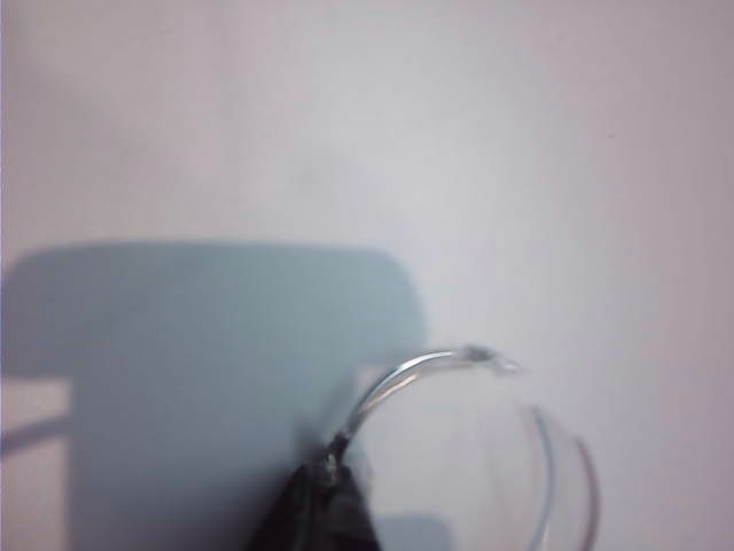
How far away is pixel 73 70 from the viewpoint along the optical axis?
92 millimetres

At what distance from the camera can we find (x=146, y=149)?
0.09 m

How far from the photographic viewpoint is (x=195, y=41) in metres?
0.10

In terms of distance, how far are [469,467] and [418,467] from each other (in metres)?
0.01

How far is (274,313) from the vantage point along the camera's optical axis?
9.8 centimetres

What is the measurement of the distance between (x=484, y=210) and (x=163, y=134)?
66mm

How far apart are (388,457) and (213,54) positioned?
84 millimetres

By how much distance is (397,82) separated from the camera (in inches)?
4.31

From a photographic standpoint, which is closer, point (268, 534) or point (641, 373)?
point (268, 534)

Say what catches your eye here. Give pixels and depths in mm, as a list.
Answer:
- earring (459,392): 108 mm

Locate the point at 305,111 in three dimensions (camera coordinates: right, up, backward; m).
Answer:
(-0.013, 0.032, -0.103)

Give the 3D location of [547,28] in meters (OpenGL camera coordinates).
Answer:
(0.041, 0.057, -0.123)

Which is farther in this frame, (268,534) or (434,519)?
(434,519)

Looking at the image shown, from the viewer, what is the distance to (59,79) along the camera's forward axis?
0.09 metres

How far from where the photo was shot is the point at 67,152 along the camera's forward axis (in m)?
0.09

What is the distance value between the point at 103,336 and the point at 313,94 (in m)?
0.06

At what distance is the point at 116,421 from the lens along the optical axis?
0.290ft

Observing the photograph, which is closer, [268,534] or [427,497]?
[268,534]
